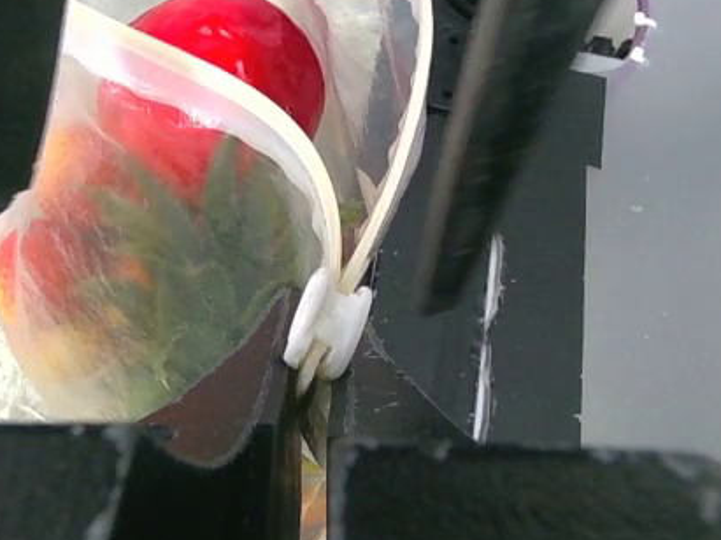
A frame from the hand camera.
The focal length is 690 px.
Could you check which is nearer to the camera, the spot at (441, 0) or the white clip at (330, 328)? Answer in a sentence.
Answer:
The white clip at (330, 328) is closer to the camera.
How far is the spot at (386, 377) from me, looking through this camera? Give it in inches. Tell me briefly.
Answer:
Somewhere near 3.8 inches.
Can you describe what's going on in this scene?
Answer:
Dark gripper jaws are at the zipper of a clear plastic bag, right by its white slider. The bag is partly open and holds glossy red, orange-yellow and green items that look like produce. Behind it are dark equipment and a plain grey surface.
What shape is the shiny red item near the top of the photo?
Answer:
It is rounded, almost like a ball.
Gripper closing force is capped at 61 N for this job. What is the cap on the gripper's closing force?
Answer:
The closing force is capped at 61 N.
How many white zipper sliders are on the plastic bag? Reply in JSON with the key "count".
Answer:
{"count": 1}
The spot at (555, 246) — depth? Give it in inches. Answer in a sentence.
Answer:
The depth is 15.2 inches.
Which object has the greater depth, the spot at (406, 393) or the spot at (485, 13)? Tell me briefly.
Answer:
Looks like the spot at (406, 393).
